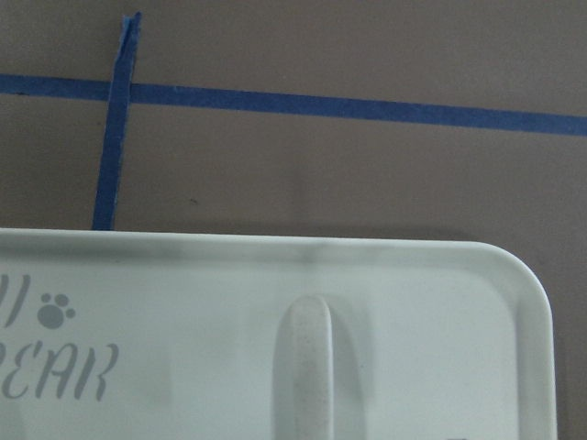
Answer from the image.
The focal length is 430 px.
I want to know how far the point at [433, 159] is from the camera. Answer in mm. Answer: 201 mm
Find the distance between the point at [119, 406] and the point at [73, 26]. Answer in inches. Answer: 7.0 in
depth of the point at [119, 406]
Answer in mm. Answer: 182 mm
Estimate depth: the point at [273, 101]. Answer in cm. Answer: 20.3 cm
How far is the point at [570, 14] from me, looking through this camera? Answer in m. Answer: 0.212 m
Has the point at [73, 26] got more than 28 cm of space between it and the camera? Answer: No
